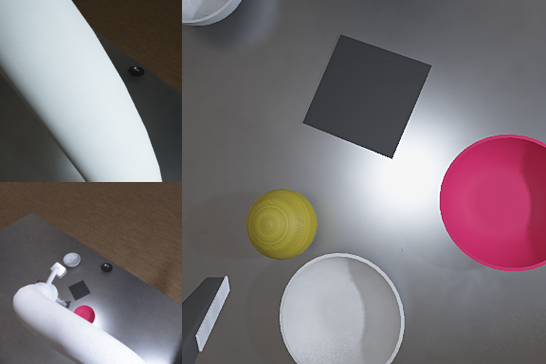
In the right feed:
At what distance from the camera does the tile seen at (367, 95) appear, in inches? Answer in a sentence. From the lens, the tile seen at (367, 95) is about 15.4 inches away.
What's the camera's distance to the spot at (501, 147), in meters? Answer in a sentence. Measured from the camera, the spot at (501, 147) is 0.348 meters away.
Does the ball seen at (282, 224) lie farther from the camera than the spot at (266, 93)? No.
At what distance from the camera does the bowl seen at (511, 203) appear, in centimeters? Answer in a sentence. From where the picture was taken, the bowl seen at (511, 203) is about 35.9 centimeters away.
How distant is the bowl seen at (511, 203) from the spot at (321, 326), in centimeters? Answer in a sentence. Taking depth into account, the spot at (321, 326) and the bowl seen at (511, 203) are 21.9 centimeters apart.
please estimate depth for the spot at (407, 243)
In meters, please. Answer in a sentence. The estimated depth of the spot at (407, 243) from the camera is 0.376 meters.
